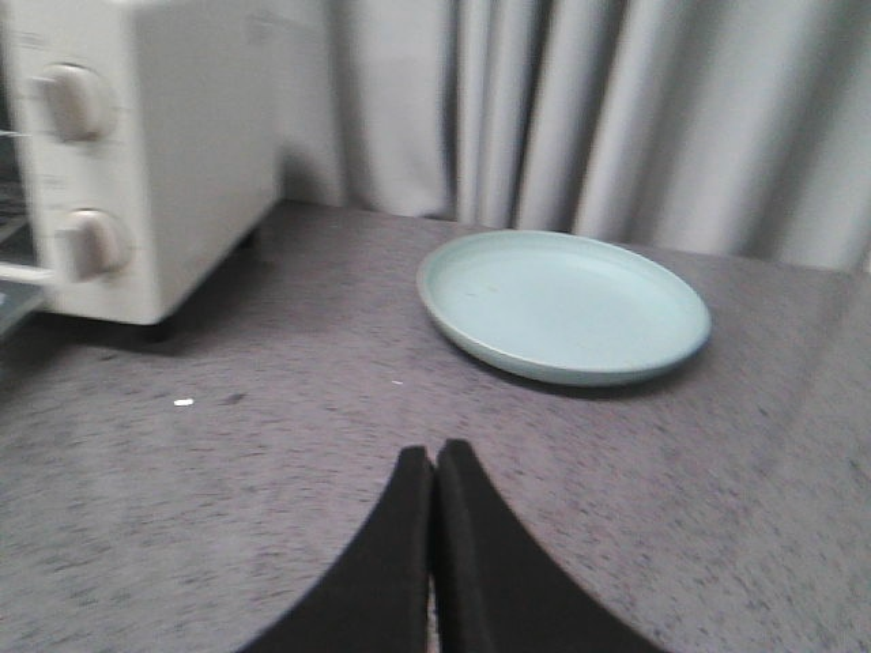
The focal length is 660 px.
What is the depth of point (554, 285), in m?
0.534
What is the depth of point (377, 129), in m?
0.634
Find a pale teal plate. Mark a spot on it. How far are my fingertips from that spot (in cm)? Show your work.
Where the fingertips would meet: pixel (444, 493), depth ≈ 11.7 cm
Pale teal plate: pixel (551, 306), depth ≈ 50.4 cm
Forward = object depth - fingertip depth = 50.4 - 11.7 = 38.7 cm
Right of the fingertips ≈ 8.4 cm
Down from the fingertips ≈ -3.6 cm
Total distance = sqrt(forward^2 + right^2 + down^2) = sqrt(38.7^2 + 8.4^2 + (-3.6)^2) = 39.8 cm
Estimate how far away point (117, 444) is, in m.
0.346
